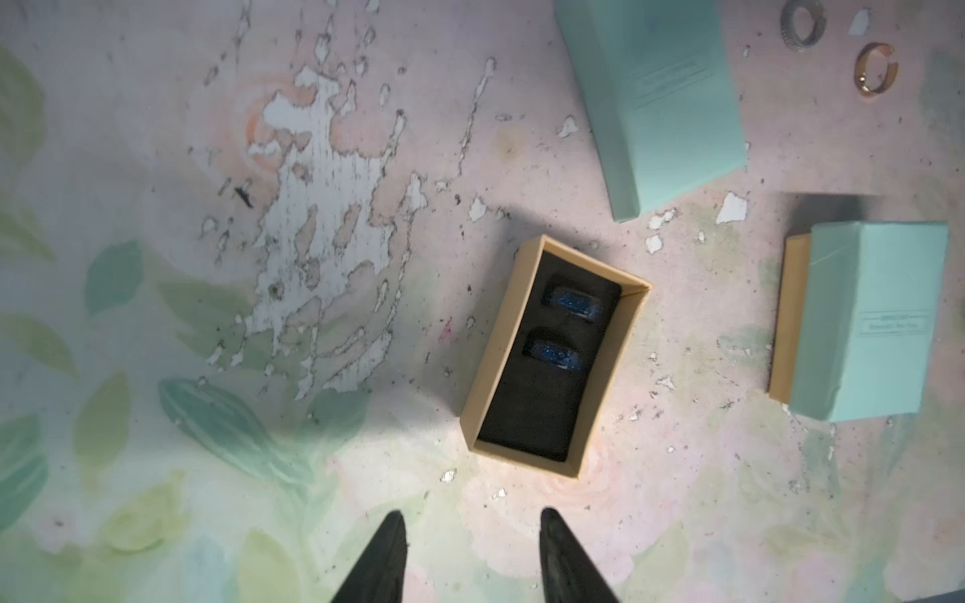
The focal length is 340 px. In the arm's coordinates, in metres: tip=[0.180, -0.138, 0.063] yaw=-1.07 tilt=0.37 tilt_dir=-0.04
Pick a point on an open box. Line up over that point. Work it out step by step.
Open box: pixel (493, 365)
Going straight down, the gripper lands at: (448, 430)
Error right in the picture ≈ 0.015 m
Error up in the picture ≈ 0.031 m
Picture right, in the arm's axes = (cos(yaw), sin(yaw)) = (cos(-1.07), sin(-1.07)) = (0.480, -0.877)
Picture up, in the arm's axes = (-sin(yaw), cos(yaw)) = (0.877, 0.480)
Move = error right * picture right + error up * picture up = 0.015 * (0.480, -0.877) + 0.031 * (0.877, 0.480) = (0.034, 0.002) m
New position = tip + move = (0.180, -0.138) + (0.034, 0.002) = (0.214, -0.136) m
Length of the move = sqrt(0.034^2 + 0.002^2) = 0.034 m
Already lined up (within 0.02 m)? 0.034 >= 0.02, so no
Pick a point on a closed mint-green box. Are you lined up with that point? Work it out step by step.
Closed mint-green box: pixel (873, 317)
Going straight down, the gripper lands at: (448, 430)
Error right in the picture ≈ 0.172 m
Error up in the picture ≈ 0.046 m
Picture right, in the arm's axes = (cos(yaw), sin(yaw)) = (cos(-1.07), sin(-1.07)) = (0.480, -0.877)
Picture up, in the arm's axes = (-sin(yaw), cos(yaw)) = (0.877, 0.480)
Move = error right * picture right + error up * picture up = 0.172 * (0.480, -0.877) + 0.046 * (0.877, 0.480) = (0.123, -0.129) m
New position = tip + move = (0.180, -0.138) + (0.123, -0.129) = (0.303, -0.267) m
Length of the move = sqrt(0.123^2 + (-0.129)^2) = 0.178 m
Lined up (within 0.02 m)? 0.178 >= 0.02, so no
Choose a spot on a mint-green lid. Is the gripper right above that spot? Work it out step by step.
Mint-green lid: pixel (657, 99)
Going straight down, the gripper lands at: (448, 430)
Error right in the picture ≈ 0.075 m
Error up in the picture ≈ 0.121 m
Picture right, in the arm's axes = (cos(yaw), sin(yaw)) = (cos(-1.07), sin(-1.07)) = (0.480, -0.877)
Picture up, in the arm's axes = (-sin(yaw), cos(yaw)) = (0.877, 0.480)
Move = error right * picture right + error up * picture up = 0.075 * (0.480, -0.877) + 0.121 * (0.877, 0.480) = (0.142, -0.008) m
New position = tip + move = (0.180, -0.138) + (0.142, -0.008) = (0.322, -0.146) m
Length of the move = sqrt(0.142^2 + (-0.008)^2) = 0.142 m
Lined up (within 0.02 m)? 0.142 >= 0.02, so no
